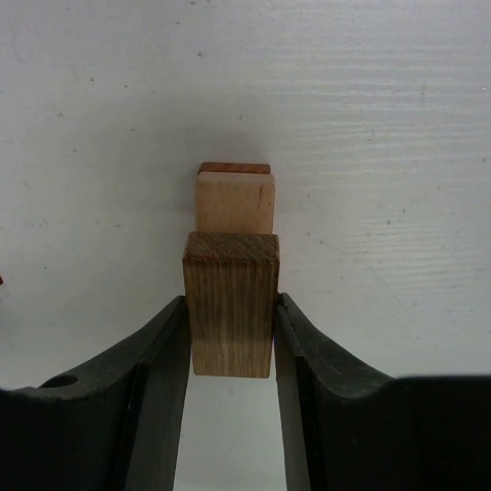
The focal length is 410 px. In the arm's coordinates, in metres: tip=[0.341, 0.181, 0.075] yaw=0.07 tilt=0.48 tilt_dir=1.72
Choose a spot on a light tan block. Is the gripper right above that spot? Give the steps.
Light tan block: pixel (235, 203)
Spot straight below the gripper: (233, 300)
Offset right in the image: about 0.001 m
Offset up in the image: about 0.033 m
Image right, in the arm's axes = (cos(yaw), sin(yaw)) = (cos(0.07), sin(0.07)) = (0.998, 0.070)
Image up, in the arm's axes = (-sin(yaw), cos(yaw)) = (-0.070, 0.998)
Move = offset right * image right + offset up * image up = 0.001 * (0.998, 0.070) + 0.033 * (-0.070, 0.998) = (-0.001, 0.033) m
Target = tip + move = (0.341, 0.181) + (-0.001, 0.033) = (0.340, 0.214) m
Distance to move = sqrt((-0.001)^2 + 0.033^2) = 0.033 m
Lined up (within 0.02 m)? 0.033 >= 0.02, so no
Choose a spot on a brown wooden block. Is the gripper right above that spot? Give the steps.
Brown wooden block: pixel (231, 297)
Spot straight below the gripper: (233, 300)
Offset right in the image: about 0.001 m
Offset up in the image: about 0.008 m
Image right, in the arm's axes = (cos(yaw), sin(yaw)) = (cos(0.07), sin(0.07)) = (0.998, 0.070)
Image up, in the arm's axes = (-sin(yaw), cos(yaw)) = (-0.070, 0.998)
Move = offset right * image right + offset up * image up = 0.001 * (0.998, 0.070) + 0.008 * (-0.070, 0.998) = (0.000, 0.008) m
Target = tip + move = (0.341, 0.181) + (0.000, 0.008) = (0.341, 0.189) m
Distance to move = sqrt(0.000^2 + 0.008^2) = 0.008 m
Lined up (within 0.02 m)? 0.008 < 0.02, so yes
